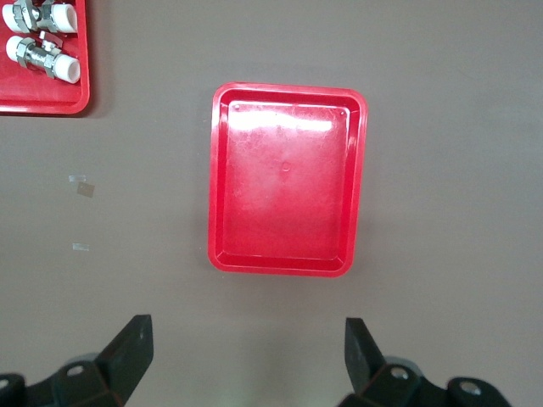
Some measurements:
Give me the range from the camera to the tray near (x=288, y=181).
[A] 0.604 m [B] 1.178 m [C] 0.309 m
A
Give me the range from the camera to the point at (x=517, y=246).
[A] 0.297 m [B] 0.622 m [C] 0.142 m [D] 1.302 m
B
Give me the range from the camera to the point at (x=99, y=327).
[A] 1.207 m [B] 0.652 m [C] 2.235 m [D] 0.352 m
B
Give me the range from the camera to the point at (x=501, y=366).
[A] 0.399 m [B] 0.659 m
B
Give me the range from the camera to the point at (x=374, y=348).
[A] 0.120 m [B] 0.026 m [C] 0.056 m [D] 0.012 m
A
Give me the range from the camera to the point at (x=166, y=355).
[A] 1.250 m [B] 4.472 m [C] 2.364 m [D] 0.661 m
D
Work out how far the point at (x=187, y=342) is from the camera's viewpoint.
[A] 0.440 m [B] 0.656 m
B
